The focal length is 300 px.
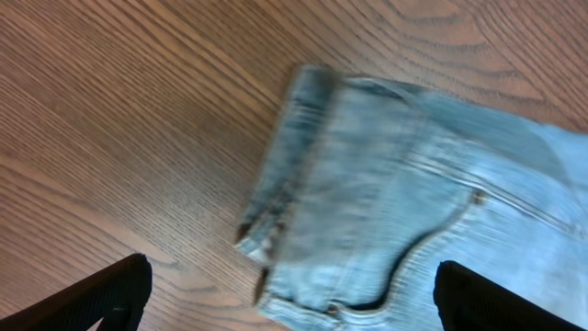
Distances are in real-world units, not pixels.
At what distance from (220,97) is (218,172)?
0.189 ft

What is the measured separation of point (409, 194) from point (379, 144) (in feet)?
0.156

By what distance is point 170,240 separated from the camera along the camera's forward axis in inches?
9.76

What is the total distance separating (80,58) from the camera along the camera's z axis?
21.1 cm

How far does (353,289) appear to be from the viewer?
0.257m

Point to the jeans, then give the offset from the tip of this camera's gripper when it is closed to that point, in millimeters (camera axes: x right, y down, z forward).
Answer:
[395,211], offset (82, 3, 144)

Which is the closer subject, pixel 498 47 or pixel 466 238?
pixel 498 47

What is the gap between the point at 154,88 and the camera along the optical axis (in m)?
0.217

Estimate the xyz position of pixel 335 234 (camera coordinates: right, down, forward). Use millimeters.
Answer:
(33, 56, 245)

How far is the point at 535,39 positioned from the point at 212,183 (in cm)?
25.8

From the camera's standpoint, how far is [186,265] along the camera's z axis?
0.833ft

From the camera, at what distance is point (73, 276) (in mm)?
256

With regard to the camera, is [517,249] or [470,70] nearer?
[470,70]

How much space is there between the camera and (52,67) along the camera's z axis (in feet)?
0.698

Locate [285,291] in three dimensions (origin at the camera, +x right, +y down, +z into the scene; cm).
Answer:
(-0.8, 10.8, 25.9)

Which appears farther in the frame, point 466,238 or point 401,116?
point 466,238

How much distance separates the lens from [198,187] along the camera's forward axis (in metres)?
0.236

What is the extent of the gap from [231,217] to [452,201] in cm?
17.7
